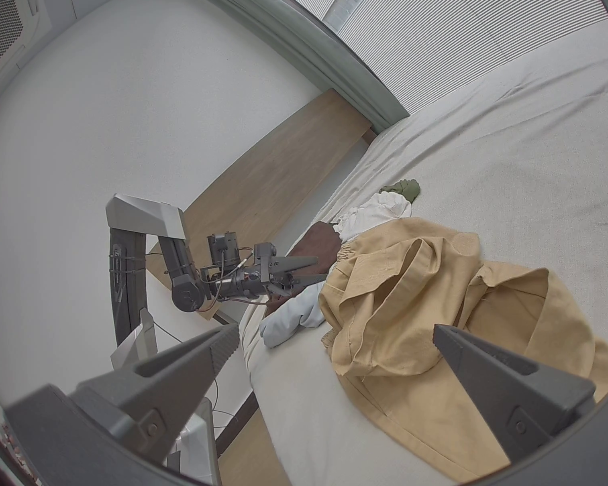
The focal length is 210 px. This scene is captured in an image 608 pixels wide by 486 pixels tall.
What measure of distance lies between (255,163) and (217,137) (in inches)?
10.44

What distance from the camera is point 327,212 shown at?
913mm

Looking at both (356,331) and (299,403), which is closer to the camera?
(356,331)

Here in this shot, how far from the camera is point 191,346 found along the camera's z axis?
0.072m

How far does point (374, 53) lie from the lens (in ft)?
2.902

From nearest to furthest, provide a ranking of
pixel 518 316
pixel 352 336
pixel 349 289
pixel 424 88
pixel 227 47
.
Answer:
pixel 518 316 < pixel 352 336 < pixel 349 289 < pixel 424 88 < pixel 227 47

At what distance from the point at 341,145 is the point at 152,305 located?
1295 millimetres

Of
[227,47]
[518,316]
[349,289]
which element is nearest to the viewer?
[518,316]

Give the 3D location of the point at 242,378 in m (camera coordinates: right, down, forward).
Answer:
(-0.328, 0.693, 0.969)

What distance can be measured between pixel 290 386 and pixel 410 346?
0.278 meters

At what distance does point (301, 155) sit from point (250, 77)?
639mm

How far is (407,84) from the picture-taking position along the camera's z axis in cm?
91.5

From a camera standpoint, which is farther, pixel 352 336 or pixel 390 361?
pixel 352 336

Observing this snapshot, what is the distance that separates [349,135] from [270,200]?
25.84 inches

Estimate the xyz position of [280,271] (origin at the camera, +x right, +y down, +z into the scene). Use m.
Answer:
(-0.036, 0.042, 0.314)

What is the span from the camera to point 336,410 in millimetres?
249

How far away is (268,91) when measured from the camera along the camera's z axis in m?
1.094

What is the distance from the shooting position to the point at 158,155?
873mm

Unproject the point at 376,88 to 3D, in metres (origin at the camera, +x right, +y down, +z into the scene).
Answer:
(0.405, -0.915, 0.984)

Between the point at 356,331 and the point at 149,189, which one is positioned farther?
the point at 149,189

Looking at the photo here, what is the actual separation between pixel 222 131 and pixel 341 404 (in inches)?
47.28

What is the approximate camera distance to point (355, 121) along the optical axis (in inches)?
46.90

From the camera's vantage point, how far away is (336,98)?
116.7 centimetres
